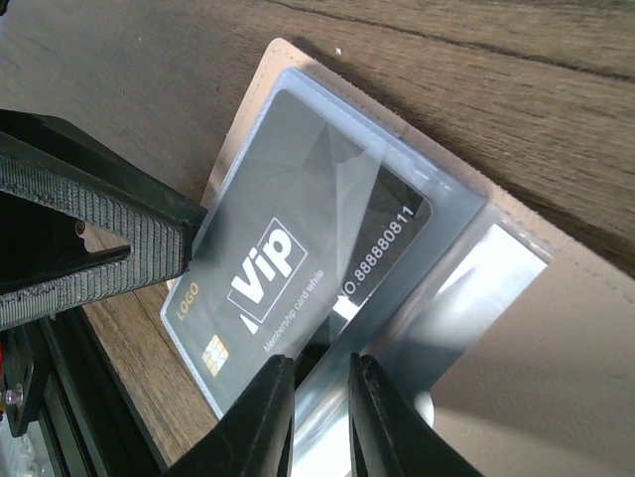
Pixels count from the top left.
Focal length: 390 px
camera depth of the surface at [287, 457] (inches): 3.4
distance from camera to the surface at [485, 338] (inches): 3.2
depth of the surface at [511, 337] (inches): 3.1
